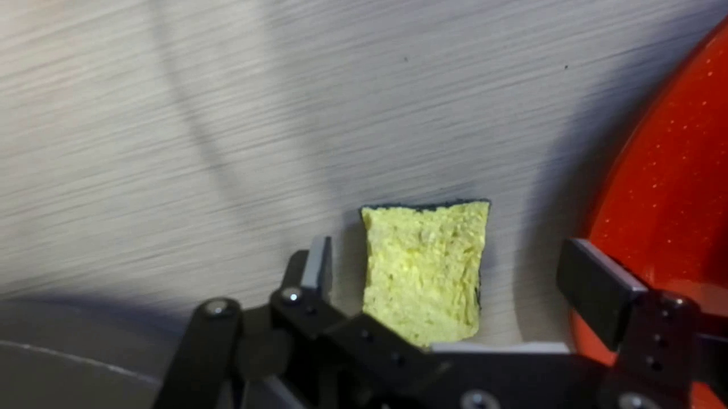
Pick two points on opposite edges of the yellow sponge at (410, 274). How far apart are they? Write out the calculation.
Physical size: about 4.6 cm
Opposite edges: (367, 275), (478, 273)
Apparent size = sqrt((478 - 367)^2 + (275 - 273)^2) = 111 px
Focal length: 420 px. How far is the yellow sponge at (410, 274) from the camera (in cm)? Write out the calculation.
Distance from the camera = focal length * physical size / apparent size = 420 * 4.6 / 111 = 17.4 cm
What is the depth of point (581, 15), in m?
0.150
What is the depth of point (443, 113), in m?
0.164
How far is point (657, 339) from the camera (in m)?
0.092
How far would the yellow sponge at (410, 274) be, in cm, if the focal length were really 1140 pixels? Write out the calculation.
Distance from the camera = focal length * physical size / apparent size = 1140 * 4.6 / 111 = 47.2 cm
